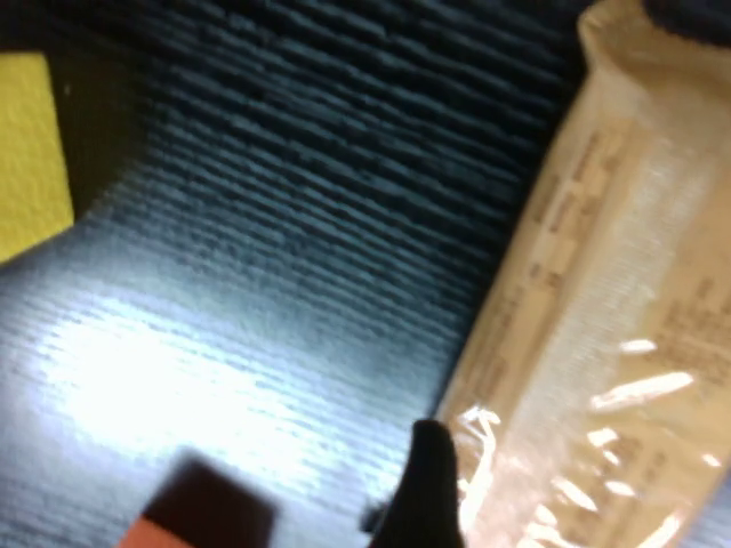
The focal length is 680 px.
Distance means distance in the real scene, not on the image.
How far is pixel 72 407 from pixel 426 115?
105 millimetres

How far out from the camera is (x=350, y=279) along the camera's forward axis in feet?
0.46

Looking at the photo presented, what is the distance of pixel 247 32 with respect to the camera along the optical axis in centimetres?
12.6

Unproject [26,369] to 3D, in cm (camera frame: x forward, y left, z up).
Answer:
(15.9, 7.5, -2.0)

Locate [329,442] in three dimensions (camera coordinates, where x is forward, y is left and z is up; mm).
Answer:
(157, 6, -37)

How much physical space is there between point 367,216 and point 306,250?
0.01 m

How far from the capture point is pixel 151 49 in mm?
129

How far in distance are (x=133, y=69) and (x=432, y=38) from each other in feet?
0.18

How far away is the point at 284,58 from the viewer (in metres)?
0.13

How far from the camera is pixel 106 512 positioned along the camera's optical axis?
0.568ft

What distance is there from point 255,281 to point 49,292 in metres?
0.05

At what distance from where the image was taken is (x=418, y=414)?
152mm

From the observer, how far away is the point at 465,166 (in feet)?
0.43

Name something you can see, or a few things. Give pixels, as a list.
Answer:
- snack packet (594, 331)
- yellow cube (29, 154)

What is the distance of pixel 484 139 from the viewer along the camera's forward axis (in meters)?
0.13

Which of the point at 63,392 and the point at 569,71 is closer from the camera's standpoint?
the point at 569,71

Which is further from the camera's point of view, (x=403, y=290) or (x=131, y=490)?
(x=131, y=490)

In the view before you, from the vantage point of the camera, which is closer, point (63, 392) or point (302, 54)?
point (302, 54)
